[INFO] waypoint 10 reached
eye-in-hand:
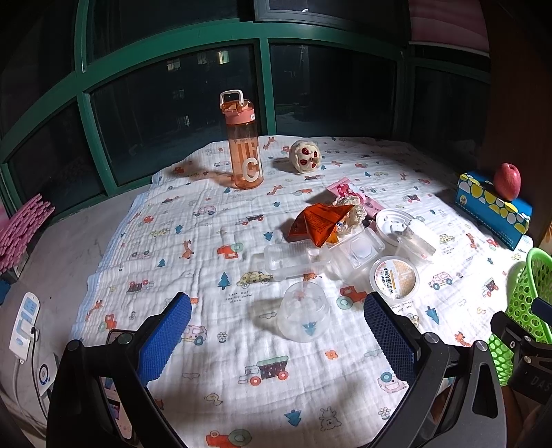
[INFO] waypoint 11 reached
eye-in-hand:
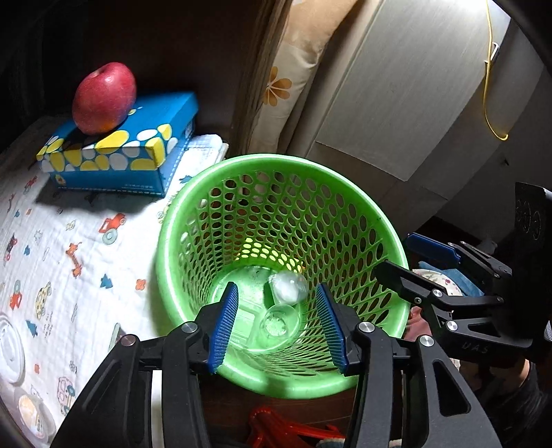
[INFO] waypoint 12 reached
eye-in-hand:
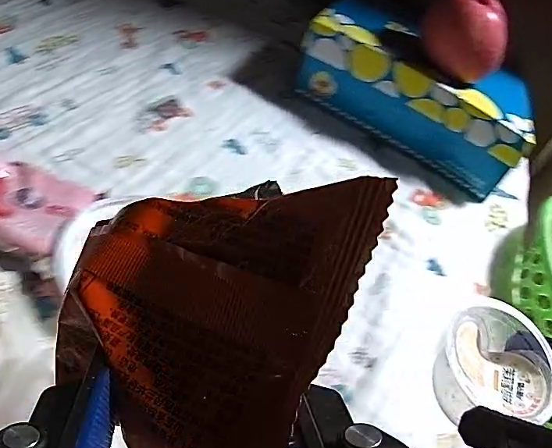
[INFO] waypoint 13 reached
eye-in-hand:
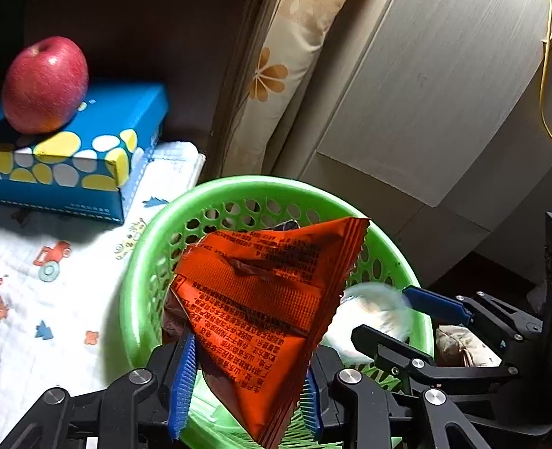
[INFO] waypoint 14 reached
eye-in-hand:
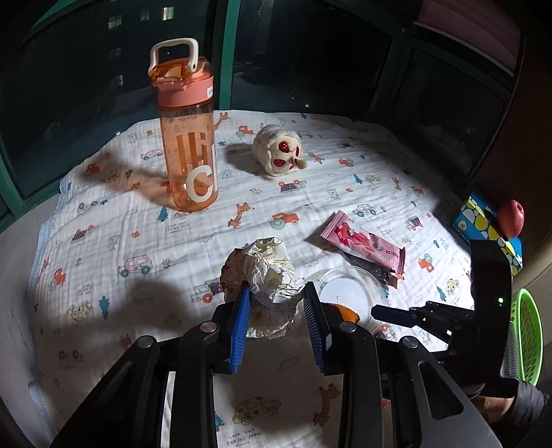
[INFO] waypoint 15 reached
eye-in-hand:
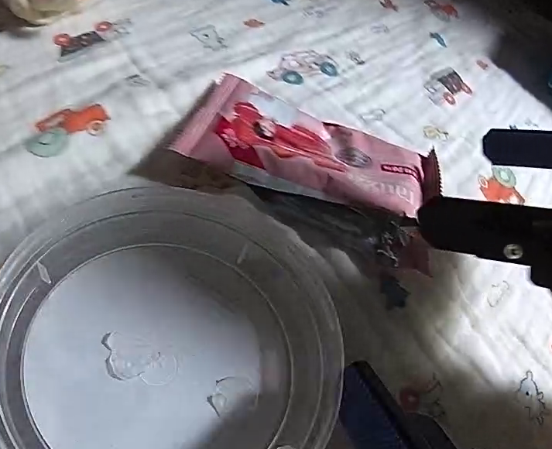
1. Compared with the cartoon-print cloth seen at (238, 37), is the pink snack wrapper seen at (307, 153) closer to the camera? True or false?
True.
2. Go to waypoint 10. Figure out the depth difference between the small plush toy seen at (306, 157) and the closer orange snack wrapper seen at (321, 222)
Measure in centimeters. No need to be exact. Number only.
20
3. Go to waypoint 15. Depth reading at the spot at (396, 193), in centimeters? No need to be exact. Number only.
22
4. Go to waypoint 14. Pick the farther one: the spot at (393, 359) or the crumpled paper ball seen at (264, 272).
crumpled paper ball seen at (264, 272)
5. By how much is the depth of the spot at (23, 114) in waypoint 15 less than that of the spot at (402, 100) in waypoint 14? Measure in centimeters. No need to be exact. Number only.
37
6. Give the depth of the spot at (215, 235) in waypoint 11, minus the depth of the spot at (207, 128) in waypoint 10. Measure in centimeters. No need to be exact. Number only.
-31
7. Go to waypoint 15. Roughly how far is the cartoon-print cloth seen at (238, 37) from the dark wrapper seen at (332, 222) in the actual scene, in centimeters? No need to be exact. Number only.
16
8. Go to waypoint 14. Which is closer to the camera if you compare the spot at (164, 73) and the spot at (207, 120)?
spot at (164, 73)
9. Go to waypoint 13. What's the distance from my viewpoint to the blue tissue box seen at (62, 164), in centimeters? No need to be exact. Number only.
19
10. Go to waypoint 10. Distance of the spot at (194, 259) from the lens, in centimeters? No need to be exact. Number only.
34
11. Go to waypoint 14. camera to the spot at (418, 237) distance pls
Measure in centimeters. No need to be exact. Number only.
34
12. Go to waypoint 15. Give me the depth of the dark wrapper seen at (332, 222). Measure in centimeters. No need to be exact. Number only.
22
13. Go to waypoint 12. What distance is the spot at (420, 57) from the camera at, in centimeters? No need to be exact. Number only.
41
